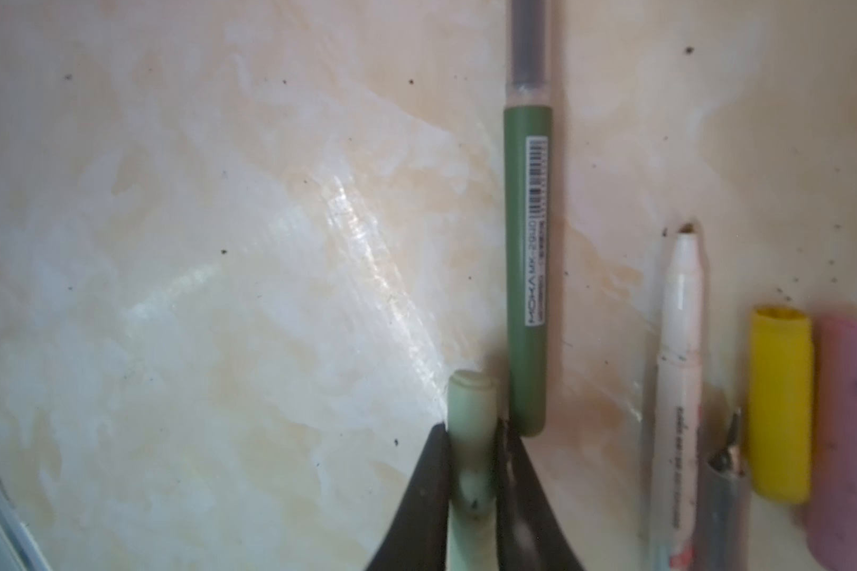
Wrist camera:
<question>Actual length of the yellow cap at pixel (779,403), please. (in cm) No need to be exact.</question>
<answer>4 centimeters.</answer>
<question>Between the sage green pen cap at pixel (472,393) and the lilac-pink cap at pixel (853,442), what's the distance? (in cm) No need to be exact.</question>
<answer>9 centimeters.</answer>
<question>Give me the direct distance from the dark green pen at pixel (528,266) to the white-and-yellow pen at pixel (678,355). (in cm) No need to be exact.</question>
<answer>4 centimeters.</answer>
